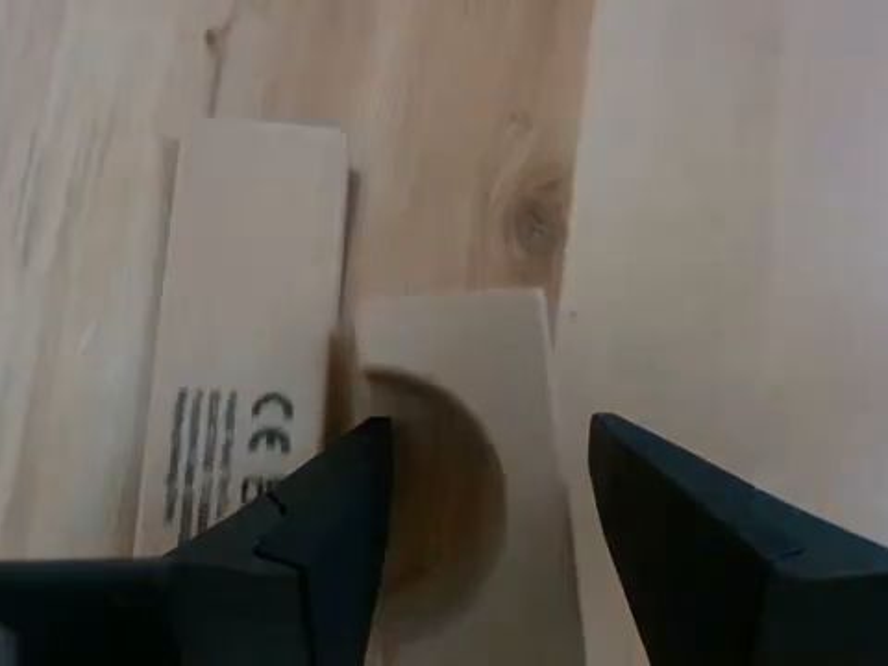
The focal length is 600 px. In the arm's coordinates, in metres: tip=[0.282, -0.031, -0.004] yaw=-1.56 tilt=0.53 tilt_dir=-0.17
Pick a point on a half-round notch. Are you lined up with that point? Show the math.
Half-round notch: at (444, 478)
Going straight down, the gripper lands at: (490, 444)
Offset right in the image ≈ -0.008 m
Offset up in the image ≈ -0.006 m
Image right, in the arm's axes = (cos(yaw), sin(yaw)) = (cos(-1.56), sin(-1.56)) = (0.011, -1.000)
Image up, in the arm's axes = (-sin(yaw), cos(yaw)) = (1.000, 0.011)
Move = offset right × image right + offset up × image up = -0.008 × (0.011, -1.000) + (-0.006) × (1.000, 0.011) = (-0.006, 0.008) m
Goal = tip + move = (0.282, -0.031) + (-0.006, 0.008) = (0.276, -0.023) m
Length of the move = √((-0.006)² + 0.008²) = 0.010 m
Lined up (within 0.02 m)? 0.010 < 0.02, so yes
